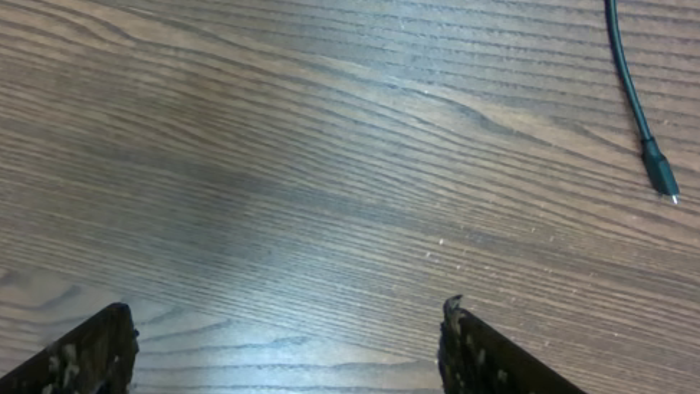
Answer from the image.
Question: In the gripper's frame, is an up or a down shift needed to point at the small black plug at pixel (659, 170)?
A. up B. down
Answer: B.

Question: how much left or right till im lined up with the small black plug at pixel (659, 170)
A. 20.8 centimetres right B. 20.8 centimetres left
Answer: A.

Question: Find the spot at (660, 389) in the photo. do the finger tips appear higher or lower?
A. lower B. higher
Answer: B.

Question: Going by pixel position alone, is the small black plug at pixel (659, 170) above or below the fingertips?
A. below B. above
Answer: B.

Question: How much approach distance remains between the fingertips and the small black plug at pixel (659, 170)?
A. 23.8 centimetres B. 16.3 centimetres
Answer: B.

